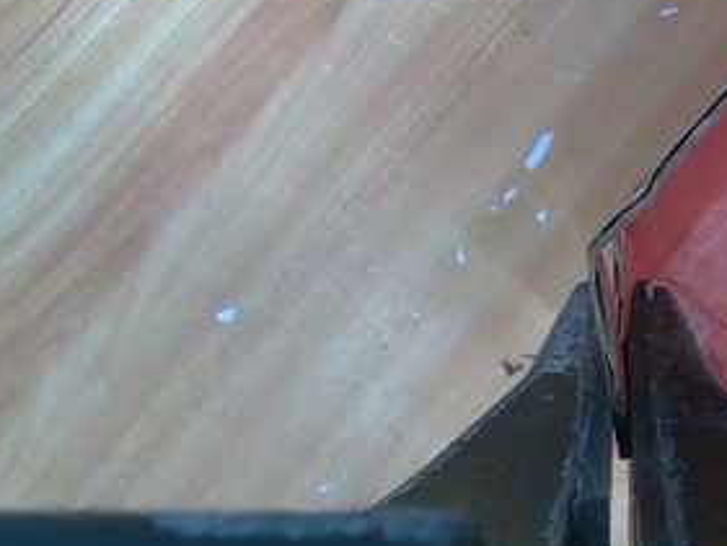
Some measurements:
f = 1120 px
Distance of the surface at (x=358, y=63) relative to the surface at (x=104, y=102)?
(1) 9.5 cm (2) 5.0 cm (3) 18.0 cm
2
Tell me the distance from the viewpoint to the surface at (x=50, y=200).
(1) 13.7 cm (2) 23.8 cm
2
Could you check if the surface at (x=366, y=34) is closer to the camera than 10 cm?
(1) No (2) Yes
1
Depth reading at the surface at (x=358, y=63)?
(1) 15.5 cm (2) 10.7 cm (3) 22.6 cm
3
How far off is the surface at (x=454, y=166) from whoever took this picture?
(1) 22.6 cm (2) 46.8 cm (3) 10.9 cm
1
What's the camera's distance to the surface at (x=104, y=102)?
(1) 50.7 cm (2) 23.4 cm (3) 10.8 cm
2
The surface at (x=503, y=353) is how far from the camera?
(1) 23.0 cm (2) 5.5 cm (3) 11.3 cm
1
